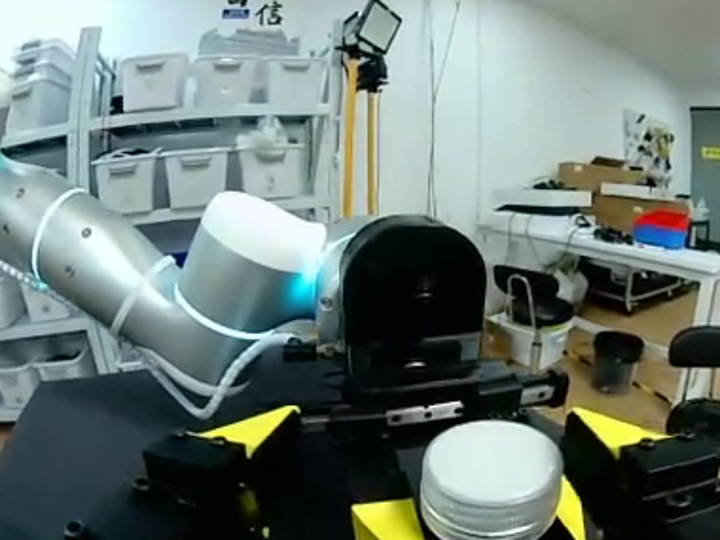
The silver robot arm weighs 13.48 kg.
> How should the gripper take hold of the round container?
Grip its sides gently and keep it upright
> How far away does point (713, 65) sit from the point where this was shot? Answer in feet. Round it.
Around 8 feet
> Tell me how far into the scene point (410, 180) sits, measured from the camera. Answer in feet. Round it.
Around 8 feet
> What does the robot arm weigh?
13.48 kg
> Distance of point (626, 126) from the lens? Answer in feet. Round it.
Around 10 feet
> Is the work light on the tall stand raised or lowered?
Raised up high
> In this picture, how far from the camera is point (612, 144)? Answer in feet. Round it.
Around 10 feet
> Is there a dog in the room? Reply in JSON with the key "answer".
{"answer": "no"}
